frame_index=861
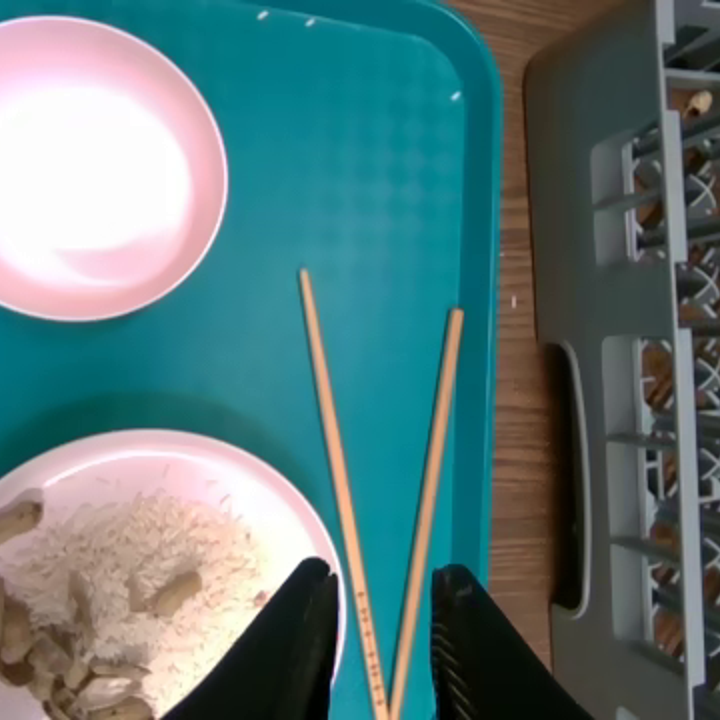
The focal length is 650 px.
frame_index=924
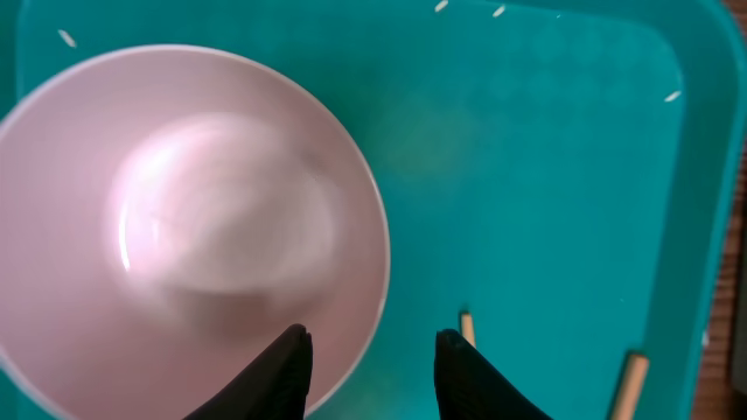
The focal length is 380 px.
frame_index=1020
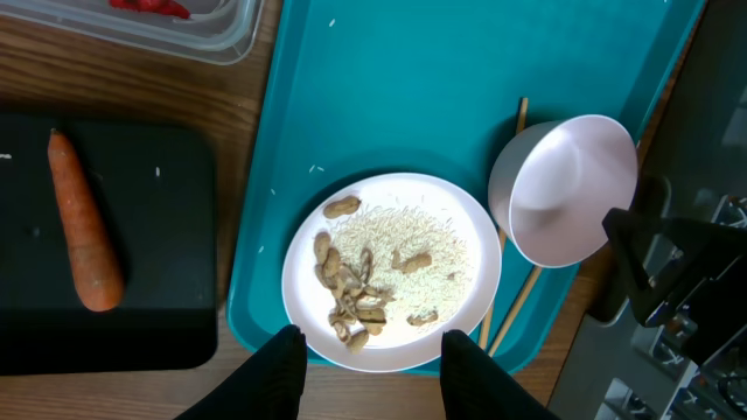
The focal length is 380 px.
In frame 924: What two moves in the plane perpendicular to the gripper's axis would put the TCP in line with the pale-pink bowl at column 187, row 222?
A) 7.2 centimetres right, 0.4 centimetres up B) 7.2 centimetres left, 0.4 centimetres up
B) 7.2 centimetres left, 0.4 centimetres up
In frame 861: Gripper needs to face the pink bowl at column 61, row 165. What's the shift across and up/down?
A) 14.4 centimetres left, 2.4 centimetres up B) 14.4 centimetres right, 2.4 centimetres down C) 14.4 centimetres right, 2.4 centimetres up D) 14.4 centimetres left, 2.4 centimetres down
A) 14.4 centimetres left, 2.4 centimetres up
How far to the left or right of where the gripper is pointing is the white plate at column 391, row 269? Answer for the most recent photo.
1.5 centimetres right
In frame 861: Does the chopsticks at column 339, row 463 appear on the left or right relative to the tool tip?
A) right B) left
B) left
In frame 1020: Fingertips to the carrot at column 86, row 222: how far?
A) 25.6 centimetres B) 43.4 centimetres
A) 25.6 centimetres
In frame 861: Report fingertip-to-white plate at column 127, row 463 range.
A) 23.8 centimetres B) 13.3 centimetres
A) 23.8 centimetres
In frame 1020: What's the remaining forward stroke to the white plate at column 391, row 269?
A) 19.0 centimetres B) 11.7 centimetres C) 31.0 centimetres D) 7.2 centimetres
A) 19.0 centimetres
